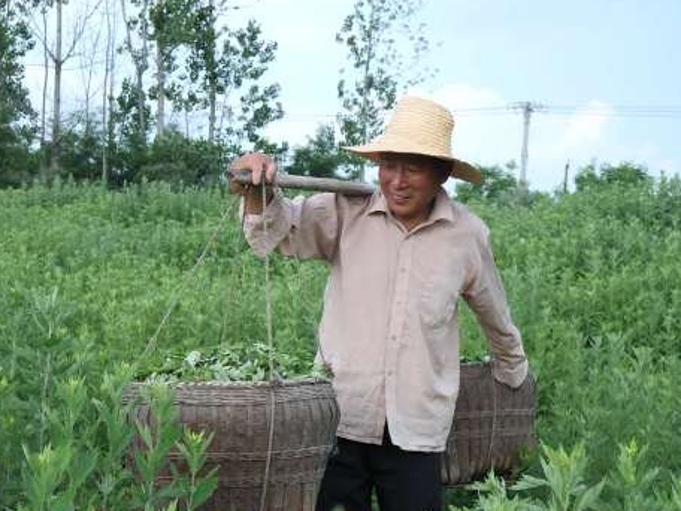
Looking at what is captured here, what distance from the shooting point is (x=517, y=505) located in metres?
2.00

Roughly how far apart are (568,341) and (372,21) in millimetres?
27568

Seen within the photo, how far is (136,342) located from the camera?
5.72 metres

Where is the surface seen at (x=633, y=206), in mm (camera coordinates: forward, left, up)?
(11652, -3193, 528)

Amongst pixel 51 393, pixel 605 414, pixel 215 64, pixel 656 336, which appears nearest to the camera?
pixel 51 393

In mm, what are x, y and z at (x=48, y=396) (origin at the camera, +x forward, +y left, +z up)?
(2698, 764, -370)

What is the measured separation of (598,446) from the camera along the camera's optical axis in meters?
3.94

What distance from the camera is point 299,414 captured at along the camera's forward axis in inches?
115

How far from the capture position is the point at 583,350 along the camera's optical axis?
19.7 ft

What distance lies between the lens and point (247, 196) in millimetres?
3367

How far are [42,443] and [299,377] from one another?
0.91 metres

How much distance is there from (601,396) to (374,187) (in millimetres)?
1892

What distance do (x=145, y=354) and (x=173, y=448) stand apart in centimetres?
32

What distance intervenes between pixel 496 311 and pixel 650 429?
2.29 ft

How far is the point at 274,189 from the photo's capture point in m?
3.32

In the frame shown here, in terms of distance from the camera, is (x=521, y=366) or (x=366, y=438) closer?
(x=366, y=438)

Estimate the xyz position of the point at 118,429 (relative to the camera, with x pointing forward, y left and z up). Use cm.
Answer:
(195, 42, -33)

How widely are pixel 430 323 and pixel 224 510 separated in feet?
3.15

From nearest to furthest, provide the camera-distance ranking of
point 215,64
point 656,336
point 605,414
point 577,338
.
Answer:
point 605,414, point 577,338, point 656,336, point 215,64

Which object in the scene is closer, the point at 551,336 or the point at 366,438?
the point at 366,438

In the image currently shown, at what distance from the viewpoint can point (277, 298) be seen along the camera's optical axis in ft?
24.8

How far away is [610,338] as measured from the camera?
202 inches
